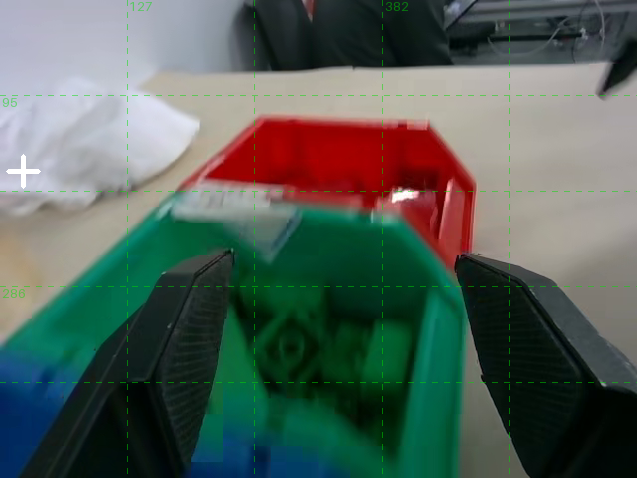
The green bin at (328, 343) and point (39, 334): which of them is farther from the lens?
the green bin at (328, 343)

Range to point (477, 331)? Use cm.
approx. 8.9 cm

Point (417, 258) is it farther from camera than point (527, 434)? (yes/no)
yes

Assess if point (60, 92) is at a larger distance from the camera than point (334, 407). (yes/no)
yes

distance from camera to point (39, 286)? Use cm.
approx. 29.8 cm

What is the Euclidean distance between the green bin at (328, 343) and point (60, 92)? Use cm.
approx. 45.6 cm

